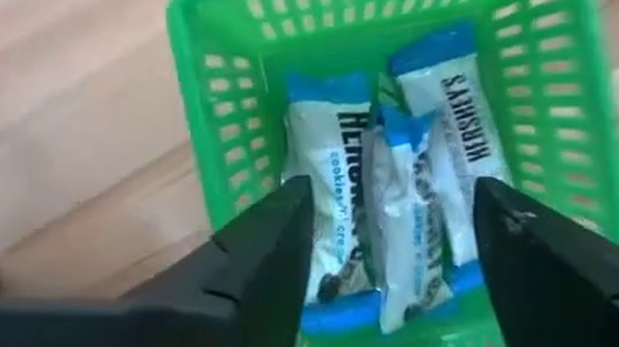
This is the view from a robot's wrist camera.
**I'd like the distance from the camera to the green basket located at [566, 112]. Measure in centimetres. No need to be exact. Just the number.**
16

**What's the spacing between the jaw tips and the candy located at [387, 197] (centimetres)? No need to be exact. Just the number.**
6

**Is my end effector aligned on the green basket located at [566, 112] inside 2.7 centimetres? (Y/N)**
N.

